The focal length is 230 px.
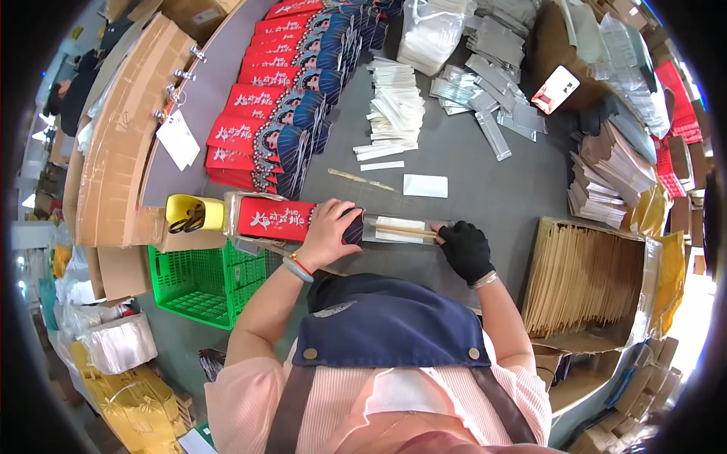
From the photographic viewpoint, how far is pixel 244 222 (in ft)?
1.53

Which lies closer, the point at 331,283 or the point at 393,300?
the point at 393,300

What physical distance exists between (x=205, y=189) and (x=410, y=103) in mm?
551

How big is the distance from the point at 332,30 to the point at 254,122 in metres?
0.28

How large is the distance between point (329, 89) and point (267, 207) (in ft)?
0.95

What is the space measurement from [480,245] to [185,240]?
72.6 cm

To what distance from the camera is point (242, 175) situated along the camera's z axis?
1.566 ft

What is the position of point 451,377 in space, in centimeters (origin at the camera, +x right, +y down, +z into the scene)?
(8.8, 15.7, 18.9)

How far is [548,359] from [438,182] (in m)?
0.59

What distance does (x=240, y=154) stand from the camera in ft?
1.47

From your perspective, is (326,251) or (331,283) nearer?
(326,251)

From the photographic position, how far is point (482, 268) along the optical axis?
371 mm

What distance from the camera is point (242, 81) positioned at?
448mm

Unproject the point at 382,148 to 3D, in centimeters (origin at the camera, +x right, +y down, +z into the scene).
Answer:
(3.4, -16.0, 47.2)

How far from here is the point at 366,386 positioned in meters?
0.18

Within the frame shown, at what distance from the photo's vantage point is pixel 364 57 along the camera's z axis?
1.549 ft

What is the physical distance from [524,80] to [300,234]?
67.0cm

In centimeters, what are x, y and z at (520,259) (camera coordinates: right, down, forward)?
(35.3, 7.9, 44.0)

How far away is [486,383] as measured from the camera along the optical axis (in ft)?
0.59

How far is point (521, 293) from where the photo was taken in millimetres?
441

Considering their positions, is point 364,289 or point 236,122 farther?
point 236,122
